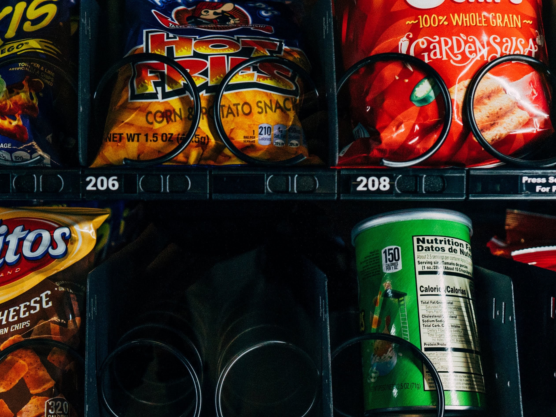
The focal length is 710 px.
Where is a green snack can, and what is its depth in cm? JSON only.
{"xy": [417, 310], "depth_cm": 42.1}
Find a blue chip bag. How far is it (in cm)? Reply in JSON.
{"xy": [4, 91], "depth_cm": 44.2}
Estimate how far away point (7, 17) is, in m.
0.49
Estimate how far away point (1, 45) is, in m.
0.47
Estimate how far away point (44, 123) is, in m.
0.45
